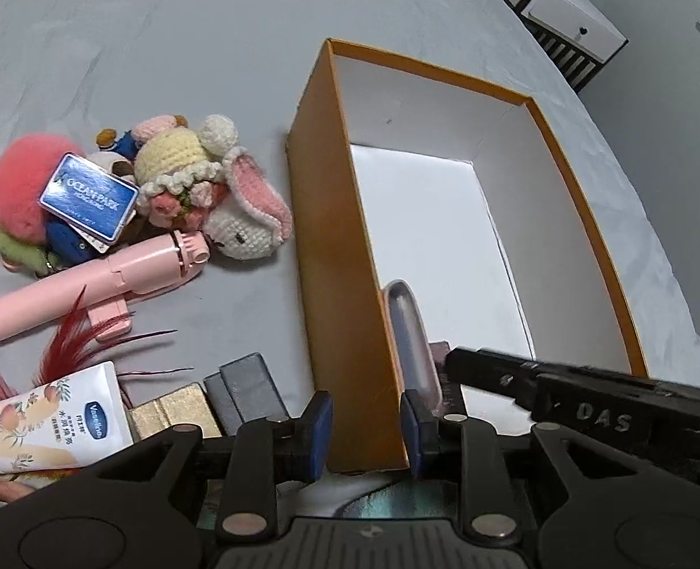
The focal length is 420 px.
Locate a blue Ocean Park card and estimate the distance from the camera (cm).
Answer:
(88, 197), 22.0 cm

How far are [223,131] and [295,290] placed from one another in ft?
0.417

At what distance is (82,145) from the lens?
301 mm

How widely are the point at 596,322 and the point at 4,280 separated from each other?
451 mm

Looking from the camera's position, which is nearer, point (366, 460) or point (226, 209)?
point (366, 460)

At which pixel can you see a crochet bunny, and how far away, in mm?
(219,193), 257 mm

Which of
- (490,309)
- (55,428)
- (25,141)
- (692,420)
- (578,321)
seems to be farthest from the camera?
(490,309)

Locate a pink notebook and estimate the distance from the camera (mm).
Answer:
[409,337], 212 mm

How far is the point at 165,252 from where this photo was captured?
0.830 ft

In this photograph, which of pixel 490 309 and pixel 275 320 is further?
pixel 490 309

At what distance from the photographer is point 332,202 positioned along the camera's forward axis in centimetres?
25.9

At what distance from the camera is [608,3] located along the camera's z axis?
1145 millimetres

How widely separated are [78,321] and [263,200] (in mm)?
145

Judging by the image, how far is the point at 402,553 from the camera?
5.2 centimetres

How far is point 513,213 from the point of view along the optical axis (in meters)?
0.395

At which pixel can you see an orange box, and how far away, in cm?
(334, 272), 25.1 cm

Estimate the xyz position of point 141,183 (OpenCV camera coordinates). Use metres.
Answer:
(-0.131, -0.064, 0.242)

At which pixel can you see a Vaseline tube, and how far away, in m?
(49, 420), 0.184 m

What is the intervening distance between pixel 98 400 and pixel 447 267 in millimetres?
296

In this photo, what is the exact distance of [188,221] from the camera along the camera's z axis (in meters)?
0.256

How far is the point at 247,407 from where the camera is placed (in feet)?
0.662

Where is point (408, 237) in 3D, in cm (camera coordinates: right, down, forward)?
(5.2, -4.2, 37.5)

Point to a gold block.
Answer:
(173, 414)
